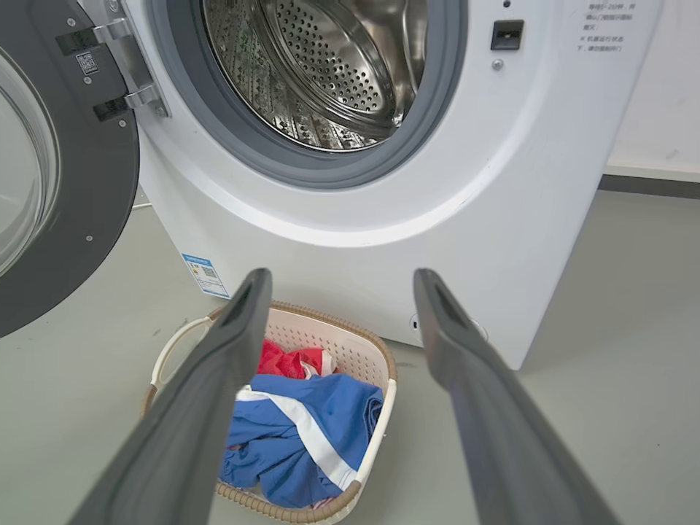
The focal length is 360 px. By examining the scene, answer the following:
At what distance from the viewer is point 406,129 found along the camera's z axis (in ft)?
1.207

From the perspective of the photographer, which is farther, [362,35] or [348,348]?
[362,35]

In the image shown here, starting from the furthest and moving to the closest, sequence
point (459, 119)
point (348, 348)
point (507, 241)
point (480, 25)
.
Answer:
point (348, 348), point (507, 241), point (459, 119), point (480, 25)

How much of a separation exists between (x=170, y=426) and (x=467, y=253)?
0.404 m

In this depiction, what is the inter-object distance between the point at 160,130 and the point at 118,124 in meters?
0.071

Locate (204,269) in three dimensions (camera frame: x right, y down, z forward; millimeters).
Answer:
(-276, 13, 669)

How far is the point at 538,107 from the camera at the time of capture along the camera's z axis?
11.80 inches

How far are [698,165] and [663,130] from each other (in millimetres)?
122

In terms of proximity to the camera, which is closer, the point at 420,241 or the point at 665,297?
the point at 420,241

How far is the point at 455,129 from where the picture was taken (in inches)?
13.92

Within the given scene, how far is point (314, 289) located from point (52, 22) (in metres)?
0.449

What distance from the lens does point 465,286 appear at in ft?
1.531

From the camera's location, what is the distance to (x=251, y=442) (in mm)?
460

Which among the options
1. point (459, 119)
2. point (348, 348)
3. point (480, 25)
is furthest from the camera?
point (348, 348)

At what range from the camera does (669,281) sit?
68.4cm

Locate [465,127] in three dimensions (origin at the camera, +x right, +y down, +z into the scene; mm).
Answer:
(110, -130, 349)

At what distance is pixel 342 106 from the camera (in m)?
0.755

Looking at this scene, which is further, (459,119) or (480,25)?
(459,119)

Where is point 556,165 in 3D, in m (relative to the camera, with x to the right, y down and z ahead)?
(0.183, -0.087, 0.325)

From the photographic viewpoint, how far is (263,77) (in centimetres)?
69.3

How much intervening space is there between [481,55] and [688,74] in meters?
0.712

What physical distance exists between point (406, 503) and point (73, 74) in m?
0.644

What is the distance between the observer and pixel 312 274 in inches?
21.98
